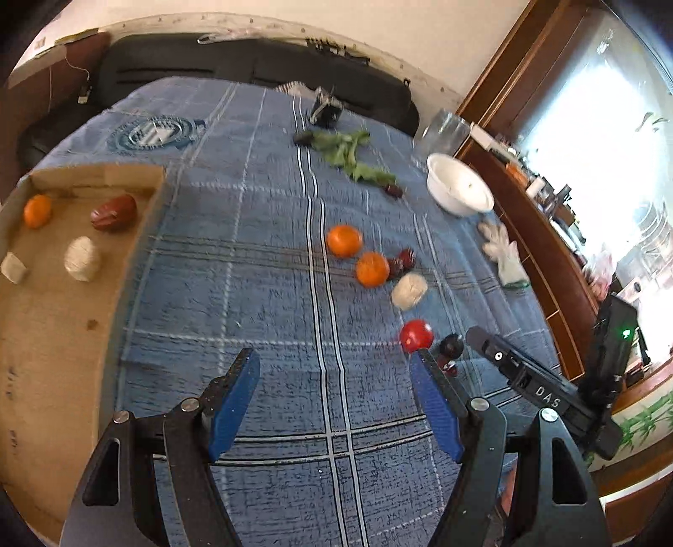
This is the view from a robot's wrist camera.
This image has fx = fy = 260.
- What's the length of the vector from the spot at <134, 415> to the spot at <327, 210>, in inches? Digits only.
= 10.2
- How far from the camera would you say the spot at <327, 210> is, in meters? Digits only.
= 0.276
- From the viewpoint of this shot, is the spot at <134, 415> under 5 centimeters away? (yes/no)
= No.
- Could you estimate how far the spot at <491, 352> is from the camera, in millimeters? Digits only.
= 174
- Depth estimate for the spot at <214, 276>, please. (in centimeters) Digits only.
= 18.7
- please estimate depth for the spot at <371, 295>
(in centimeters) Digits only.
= 24.0
